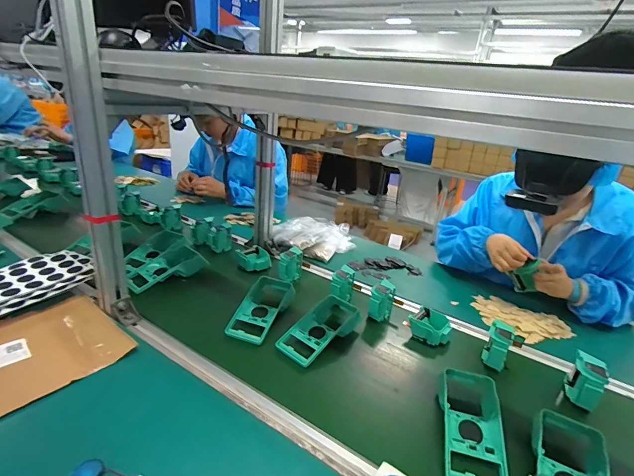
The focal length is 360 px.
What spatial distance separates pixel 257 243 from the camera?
1.09m

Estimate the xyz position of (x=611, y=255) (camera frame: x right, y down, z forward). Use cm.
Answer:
(73.1, 4.3, 88.7)

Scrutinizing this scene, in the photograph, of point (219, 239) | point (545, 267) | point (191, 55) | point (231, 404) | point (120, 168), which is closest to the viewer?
point (191, 55)

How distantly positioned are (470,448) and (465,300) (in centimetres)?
48.3

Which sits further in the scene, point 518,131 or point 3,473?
point 3,473

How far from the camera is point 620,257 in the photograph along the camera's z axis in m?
0.88

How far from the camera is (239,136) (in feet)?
4.82

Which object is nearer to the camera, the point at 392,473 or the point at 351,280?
the point at 392,473

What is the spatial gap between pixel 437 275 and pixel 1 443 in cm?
100.5

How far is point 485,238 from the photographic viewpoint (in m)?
0.96

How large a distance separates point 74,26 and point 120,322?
0.52 m

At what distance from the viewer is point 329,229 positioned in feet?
3.75

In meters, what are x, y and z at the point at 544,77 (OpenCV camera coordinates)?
(0.179, -0.126, 0.281)

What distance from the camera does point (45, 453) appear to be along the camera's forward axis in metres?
0.49

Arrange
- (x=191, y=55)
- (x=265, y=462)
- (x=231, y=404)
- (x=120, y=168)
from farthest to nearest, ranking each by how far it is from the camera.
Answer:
(x=120, y=168)
(x=231, y=404)
(x=265, y=462)
(x=191, y=55)

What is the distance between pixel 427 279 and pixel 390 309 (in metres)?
0.26

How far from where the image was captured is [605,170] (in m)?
0.74

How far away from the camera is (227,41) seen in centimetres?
80.0

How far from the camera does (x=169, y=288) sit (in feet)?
2.88

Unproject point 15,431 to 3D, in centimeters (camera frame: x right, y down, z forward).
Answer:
(-41.4, 26.6, 49.1)

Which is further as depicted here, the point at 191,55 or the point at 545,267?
the point at 545,267

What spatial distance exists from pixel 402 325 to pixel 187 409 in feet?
1.57

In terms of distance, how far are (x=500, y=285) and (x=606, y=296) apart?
0.24 metres
